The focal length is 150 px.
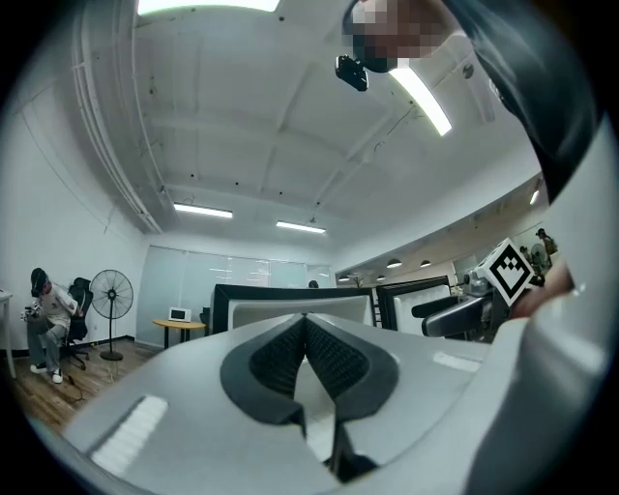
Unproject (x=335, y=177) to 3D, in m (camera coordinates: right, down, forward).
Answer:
(0.643, -1.729, 3.380)

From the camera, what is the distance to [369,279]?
5.803 meters

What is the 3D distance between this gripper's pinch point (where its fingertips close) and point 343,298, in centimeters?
25.4

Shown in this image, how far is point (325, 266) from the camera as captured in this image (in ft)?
18.296

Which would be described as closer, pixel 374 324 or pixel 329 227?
pixel 374 324

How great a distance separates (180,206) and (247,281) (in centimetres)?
259.5

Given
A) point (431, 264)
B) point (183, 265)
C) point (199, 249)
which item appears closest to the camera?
point (183, 265)

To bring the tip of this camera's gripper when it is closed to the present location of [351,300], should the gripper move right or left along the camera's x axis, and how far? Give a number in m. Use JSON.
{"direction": "right", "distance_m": 0.103}

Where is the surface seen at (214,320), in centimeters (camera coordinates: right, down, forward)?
(-13.6, 10.6, 17.5)

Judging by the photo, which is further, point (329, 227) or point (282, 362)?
point (329, 227)

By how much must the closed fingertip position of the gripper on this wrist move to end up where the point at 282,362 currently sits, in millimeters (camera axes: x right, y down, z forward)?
(-25, 21, -31)

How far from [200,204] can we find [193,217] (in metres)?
0.484

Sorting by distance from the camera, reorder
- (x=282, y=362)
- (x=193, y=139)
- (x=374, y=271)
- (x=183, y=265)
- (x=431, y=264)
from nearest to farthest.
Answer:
(x=282, y=362), (x=193, y=139), (x=183, y=265), (x=431, y=264), (x=374, y=271)

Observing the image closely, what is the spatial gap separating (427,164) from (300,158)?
3002 millimetres

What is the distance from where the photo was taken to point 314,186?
3640 mm

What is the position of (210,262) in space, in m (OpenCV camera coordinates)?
(-2.755, 0.432, 3.610)

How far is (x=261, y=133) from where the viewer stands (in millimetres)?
2233

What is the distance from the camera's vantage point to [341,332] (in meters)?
0.081

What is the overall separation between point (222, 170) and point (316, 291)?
3709mm

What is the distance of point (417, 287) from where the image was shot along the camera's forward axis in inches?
16.43

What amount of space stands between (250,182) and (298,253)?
2922 millimetres

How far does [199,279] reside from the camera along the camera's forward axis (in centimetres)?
326.9

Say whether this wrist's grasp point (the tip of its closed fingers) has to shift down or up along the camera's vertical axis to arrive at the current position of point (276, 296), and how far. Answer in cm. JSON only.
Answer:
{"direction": "down", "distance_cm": 3.2}

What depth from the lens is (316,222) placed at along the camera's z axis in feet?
16.405

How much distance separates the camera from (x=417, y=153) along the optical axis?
247.4 centimetres

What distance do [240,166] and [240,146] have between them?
0.517 meters

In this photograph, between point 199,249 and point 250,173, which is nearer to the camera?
point 250,173
